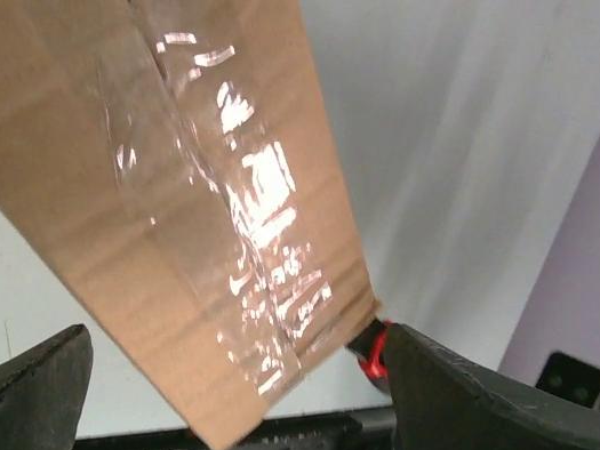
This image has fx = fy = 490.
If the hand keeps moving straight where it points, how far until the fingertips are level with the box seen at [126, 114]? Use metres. approx. 0.031 m
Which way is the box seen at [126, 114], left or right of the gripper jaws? left
